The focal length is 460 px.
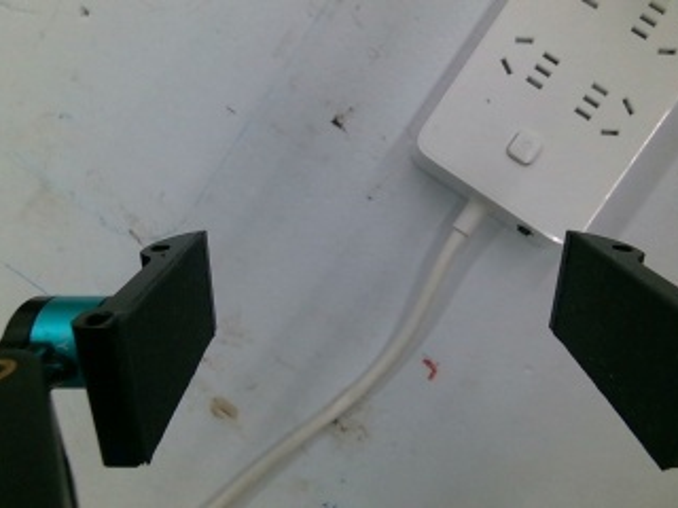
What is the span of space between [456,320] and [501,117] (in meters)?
0.101

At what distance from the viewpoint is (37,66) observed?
0.257 meters

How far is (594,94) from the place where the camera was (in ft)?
0.655

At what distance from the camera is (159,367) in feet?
0.272

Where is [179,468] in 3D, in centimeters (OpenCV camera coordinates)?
(-8.8, 11.8, 25.1)

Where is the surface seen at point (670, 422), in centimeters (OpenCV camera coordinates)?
(5.4, 2.8, 7.4)

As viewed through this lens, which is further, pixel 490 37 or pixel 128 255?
pixel 128 255

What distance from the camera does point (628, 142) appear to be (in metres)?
0.199

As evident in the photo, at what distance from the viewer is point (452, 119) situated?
0.205 metres

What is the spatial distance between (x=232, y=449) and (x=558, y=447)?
0.170 meters

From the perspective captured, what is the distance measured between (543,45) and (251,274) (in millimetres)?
177

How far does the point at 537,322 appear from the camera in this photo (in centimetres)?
23.1

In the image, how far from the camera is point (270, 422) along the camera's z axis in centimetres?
24.5

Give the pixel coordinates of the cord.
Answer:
(393, 360)

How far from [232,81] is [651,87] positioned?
200 mm

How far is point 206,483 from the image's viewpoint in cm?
25.0

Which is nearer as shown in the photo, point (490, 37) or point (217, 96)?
point (490, 37)

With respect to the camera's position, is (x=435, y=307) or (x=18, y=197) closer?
(x=435, y=307)
